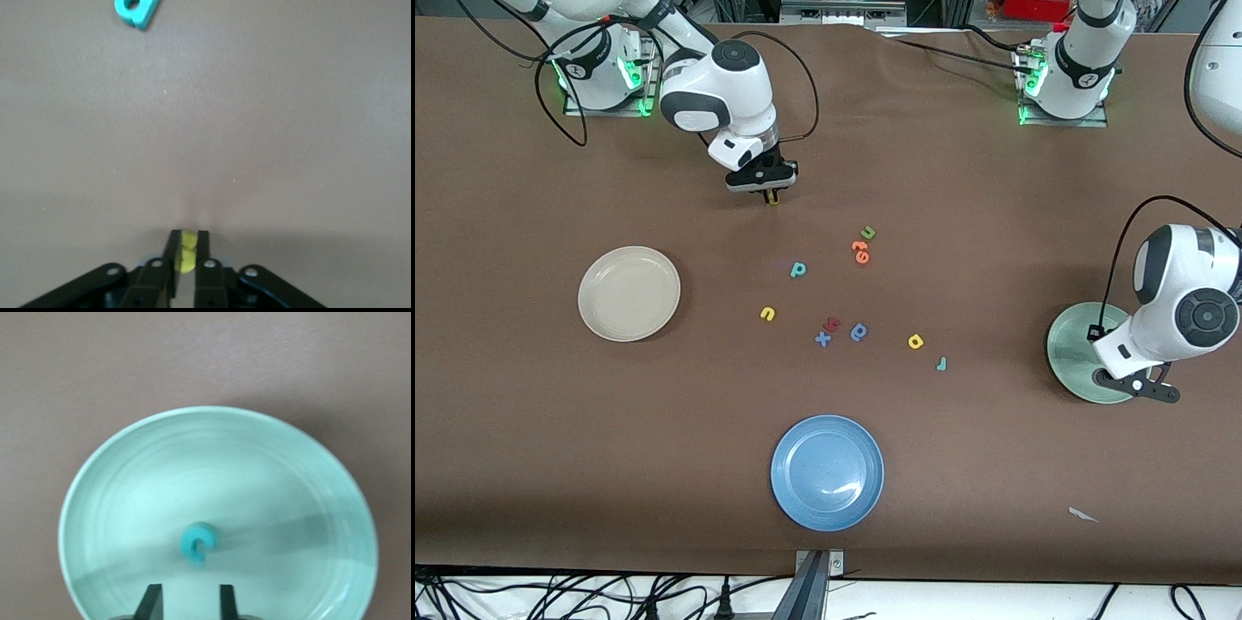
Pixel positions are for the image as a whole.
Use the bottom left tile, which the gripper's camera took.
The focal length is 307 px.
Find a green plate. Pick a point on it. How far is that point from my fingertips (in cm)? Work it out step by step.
Where the fingertips would meet: at (189, 601), depth ≈ 16.4 cm
Green plate: at (270, 491), depth ≈ 18.8 cm
Forward = object depth - fingertip depth = 18.8 - 16.4 = 2.4 cm
Right of the fingertips ≈ 4.8 cm
Down from the fingertips ≈ -5.9 cm
Distance = sqrt(forward^2 + right^2 + down^2) = sqrt(2.4^2 + 4.8^2 + (-5.9)^2) = 8.0 cm
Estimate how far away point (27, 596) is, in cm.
24.3
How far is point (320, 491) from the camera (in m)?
0.18
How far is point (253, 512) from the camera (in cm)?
19.5
